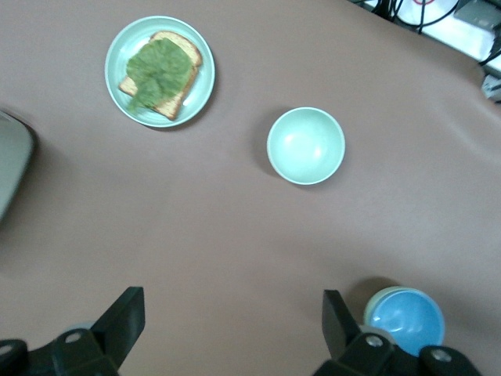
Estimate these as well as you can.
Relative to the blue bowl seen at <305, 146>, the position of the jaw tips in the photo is lower.
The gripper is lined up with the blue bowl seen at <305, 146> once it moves 4.3 inches right and 4.3 inches up.
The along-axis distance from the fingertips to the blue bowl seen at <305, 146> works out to 16.5 inches.
